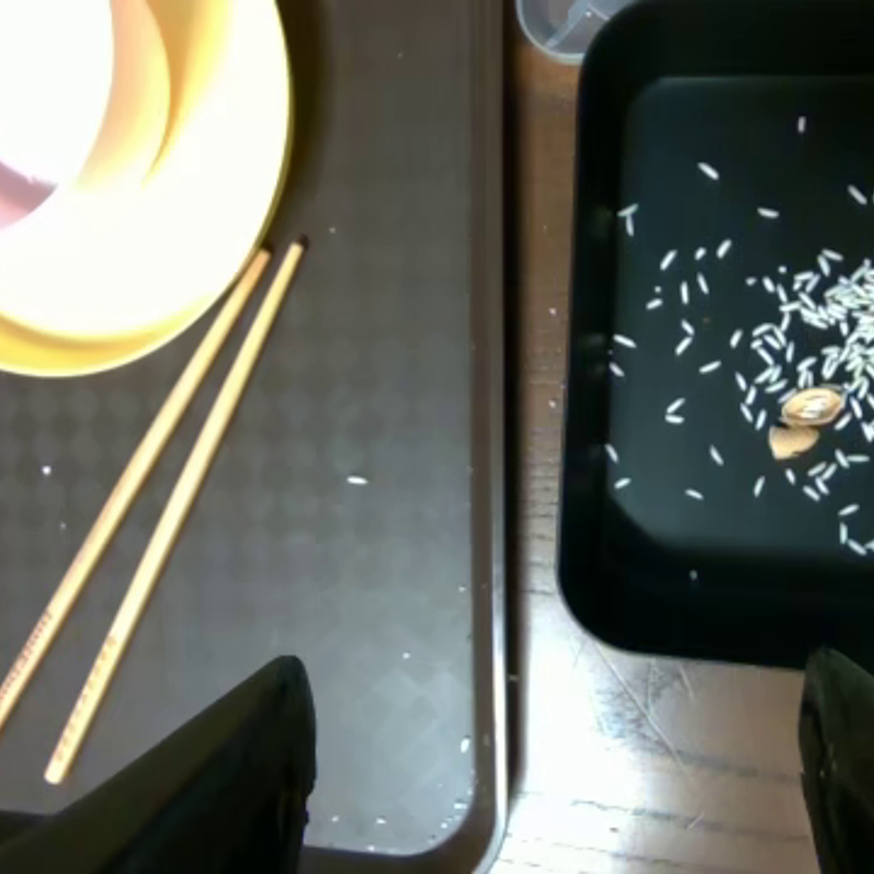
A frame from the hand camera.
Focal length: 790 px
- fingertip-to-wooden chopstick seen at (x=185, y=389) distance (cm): 24.0
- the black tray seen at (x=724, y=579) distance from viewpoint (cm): 26.6
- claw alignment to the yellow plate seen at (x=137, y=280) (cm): left: 14.9 / up: 0.3
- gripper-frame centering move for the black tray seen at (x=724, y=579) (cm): right: 6.1 / down: 8.4
